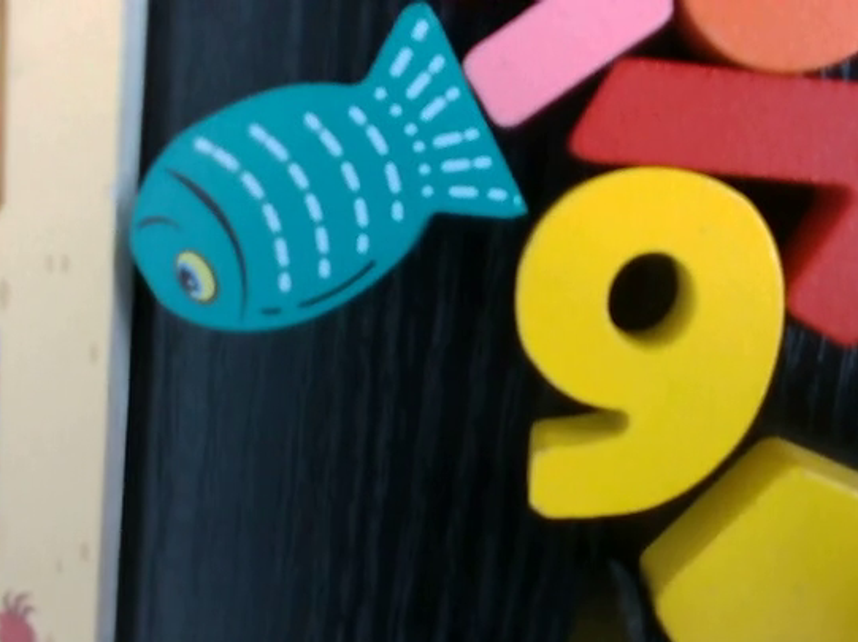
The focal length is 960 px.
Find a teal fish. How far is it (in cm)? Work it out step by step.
Pixel: (295, 206)
Edge pixels: (141, 273), (478, 105)
Apparent span = sqrt((478 - 141)^2 + (273 - 105)^2) = 377 px
True span: about 3.9 cm
Distance from the camera = focal length * true span / apparent span = 960 * 3.9 / 377 = 9.9 cm
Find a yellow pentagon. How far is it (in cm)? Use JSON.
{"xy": [804, 612], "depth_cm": 10.7}
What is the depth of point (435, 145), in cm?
9.6
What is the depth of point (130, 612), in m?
0.12
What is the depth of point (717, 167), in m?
0.10
